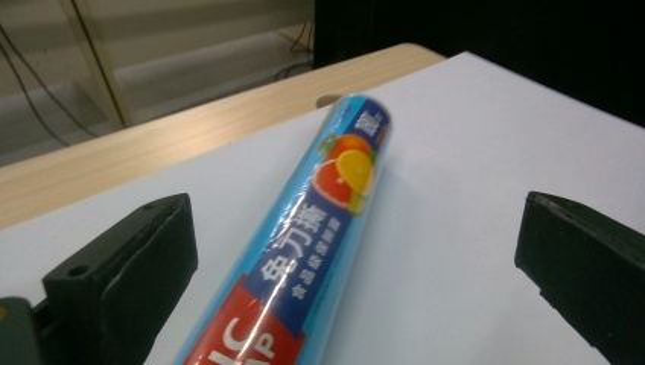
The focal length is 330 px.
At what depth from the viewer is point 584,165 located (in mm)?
323

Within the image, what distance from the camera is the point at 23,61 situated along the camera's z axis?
1.005 m

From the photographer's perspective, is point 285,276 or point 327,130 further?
point 327,130

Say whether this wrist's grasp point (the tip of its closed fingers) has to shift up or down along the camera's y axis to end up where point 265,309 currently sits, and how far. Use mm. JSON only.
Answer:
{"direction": "down", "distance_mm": 46}

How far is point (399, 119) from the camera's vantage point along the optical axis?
1.156 ft

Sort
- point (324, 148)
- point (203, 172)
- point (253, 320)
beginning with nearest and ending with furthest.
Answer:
1. point (253, 320)
2. point (324, 148)
3. point (203, 172)

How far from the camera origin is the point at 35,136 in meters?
1.208

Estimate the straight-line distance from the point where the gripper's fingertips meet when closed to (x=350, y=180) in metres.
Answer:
0.089

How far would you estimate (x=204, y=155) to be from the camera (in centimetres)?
28.6

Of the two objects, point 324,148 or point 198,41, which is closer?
point 324,148

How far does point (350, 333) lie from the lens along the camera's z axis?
0.190 metres

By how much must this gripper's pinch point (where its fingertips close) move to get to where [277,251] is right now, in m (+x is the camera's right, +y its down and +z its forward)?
(-0.031, 0.025, 0.044)

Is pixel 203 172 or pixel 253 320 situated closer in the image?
pixel 253 320

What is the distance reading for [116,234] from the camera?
0.067m

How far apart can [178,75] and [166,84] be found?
0.068 m

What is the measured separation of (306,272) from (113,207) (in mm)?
169

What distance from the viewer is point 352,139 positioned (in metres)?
0.226

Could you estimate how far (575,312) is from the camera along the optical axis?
72 millimetres

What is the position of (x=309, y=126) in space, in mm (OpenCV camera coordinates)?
(-13, -56, 330)

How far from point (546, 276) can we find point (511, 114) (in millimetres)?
357

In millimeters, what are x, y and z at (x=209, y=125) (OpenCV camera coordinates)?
(-121, -61, 351)

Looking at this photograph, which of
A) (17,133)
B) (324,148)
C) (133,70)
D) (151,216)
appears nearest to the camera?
(151,216)

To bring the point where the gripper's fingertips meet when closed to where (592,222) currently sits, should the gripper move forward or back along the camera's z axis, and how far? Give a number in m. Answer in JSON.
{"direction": "back", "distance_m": 0.043}

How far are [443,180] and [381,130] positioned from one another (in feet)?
0.276

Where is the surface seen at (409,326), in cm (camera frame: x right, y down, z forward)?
(5.2, 8.5, 19.6)

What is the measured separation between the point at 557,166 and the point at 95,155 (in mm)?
440

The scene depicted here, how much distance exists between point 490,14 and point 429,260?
75.8cm
